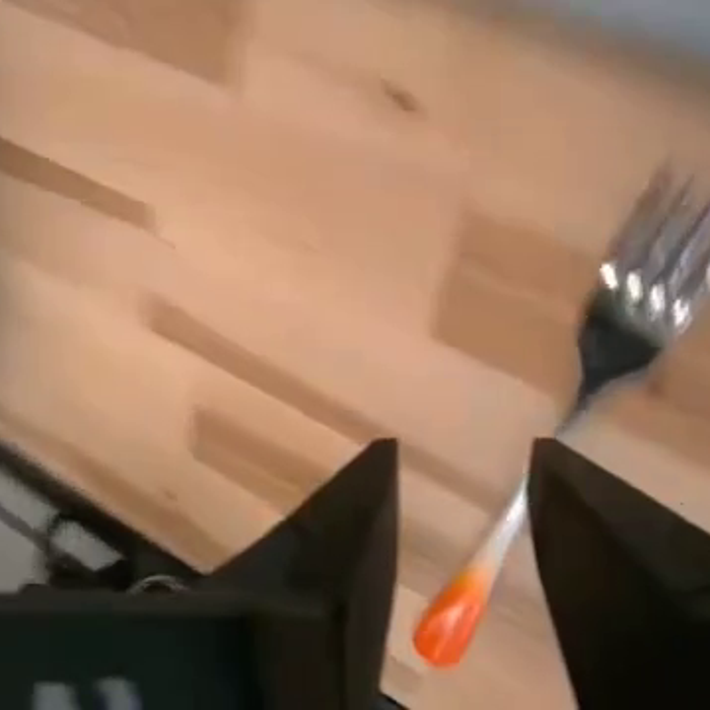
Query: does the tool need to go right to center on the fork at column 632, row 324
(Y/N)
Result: Y
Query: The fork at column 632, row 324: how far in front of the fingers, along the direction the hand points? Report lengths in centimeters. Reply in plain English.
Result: The along-axis distance from the fingertips to the fork at column 632, row 324 works out to 5.1 centimetres.
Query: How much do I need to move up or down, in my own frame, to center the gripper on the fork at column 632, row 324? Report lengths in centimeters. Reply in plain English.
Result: According to the wrist camera, the fork at column 632, row 324 sits relative to the claw's center line at 1.1 centimetres up.
